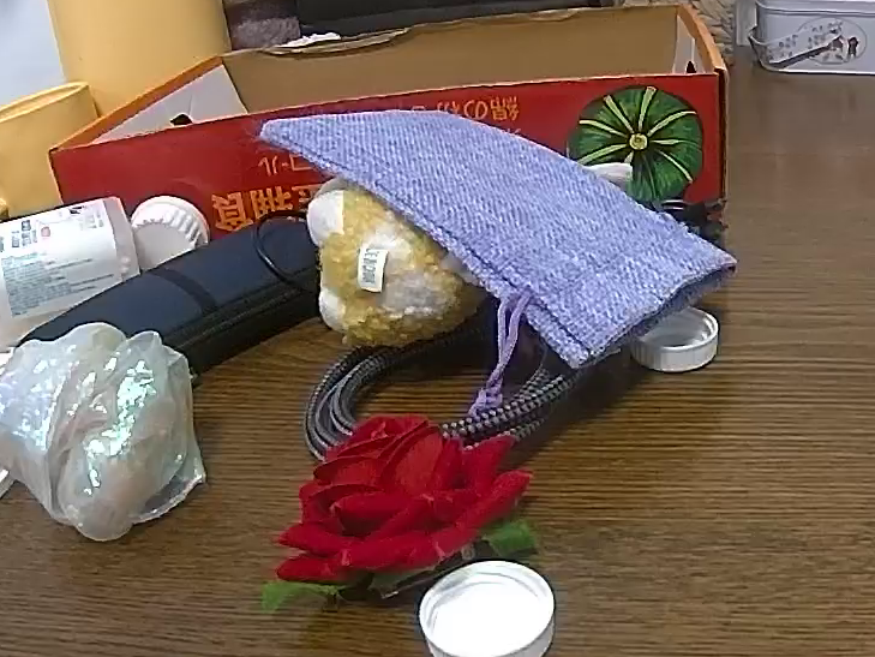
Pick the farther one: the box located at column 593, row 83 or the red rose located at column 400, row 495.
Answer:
the box
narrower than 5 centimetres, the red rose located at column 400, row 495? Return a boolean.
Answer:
true
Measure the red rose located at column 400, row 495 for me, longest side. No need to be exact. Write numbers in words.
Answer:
five centimetres
